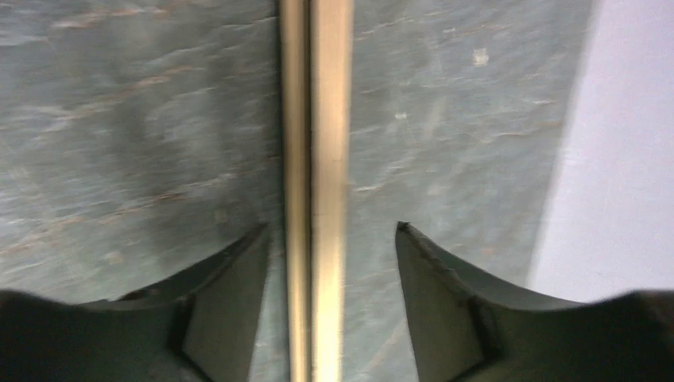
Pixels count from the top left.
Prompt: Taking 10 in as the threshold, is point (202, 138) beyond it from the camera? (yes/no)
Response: No

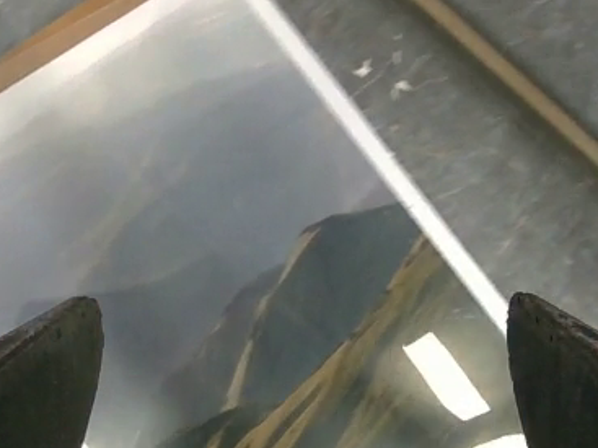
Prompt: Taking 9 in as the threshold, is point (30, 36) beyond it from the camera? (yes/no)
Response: Yes

